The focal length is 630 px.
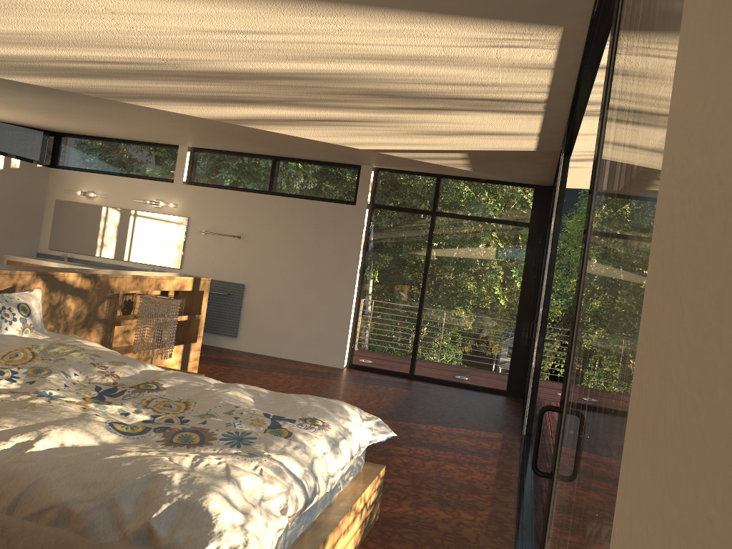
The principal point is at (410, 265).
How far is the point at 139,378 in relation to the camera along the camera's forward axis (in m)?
2.97

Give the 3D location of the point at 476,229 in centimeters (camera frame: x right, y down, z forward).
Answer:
(79, -42, 750)

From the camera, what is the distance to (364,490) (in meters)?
2.82

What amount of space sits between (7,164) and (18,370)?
6.39m

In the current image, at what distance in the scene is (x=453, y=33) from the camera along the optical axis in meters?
2.94

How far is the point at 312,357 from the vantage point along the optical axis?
25.3 feet

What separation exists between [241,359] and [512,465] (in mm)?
3879

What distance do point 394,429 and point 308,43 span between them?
3135 mm

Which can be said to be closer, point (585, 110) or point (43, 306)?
point (43, 306)

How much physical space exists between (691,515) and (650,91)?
2.08ft

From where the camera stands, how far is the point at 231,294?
7902 millimetres

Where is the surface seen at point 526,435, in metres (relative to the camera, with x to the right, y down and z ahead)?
(1.00, 1.47, 5.44)

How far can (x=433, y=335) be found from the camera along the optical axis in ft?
24.8

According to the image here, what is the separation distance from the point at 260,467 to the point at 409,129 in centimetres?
316

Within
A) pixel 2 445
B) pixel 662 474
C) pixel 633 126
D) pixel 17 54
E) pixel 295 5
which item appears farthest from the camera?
pixel 17 54

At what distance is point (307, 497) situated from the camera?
211 cm

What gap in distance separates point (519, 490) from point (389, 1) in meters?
2.93

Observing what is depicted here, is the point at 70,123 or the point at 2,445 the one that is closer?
the point at 2,445

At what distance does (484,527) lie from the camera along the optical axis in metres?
3.29

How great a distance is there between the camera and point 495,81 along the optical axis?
361 cm

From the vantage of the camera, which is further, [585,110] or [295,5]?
[585,110]

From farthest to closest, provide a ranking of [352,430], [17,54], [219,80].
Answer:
[219,80] > [17,54] > [352,430]

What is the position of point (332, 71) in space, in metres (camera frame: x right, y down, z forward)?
(-0.42, -1.05, 3.42)
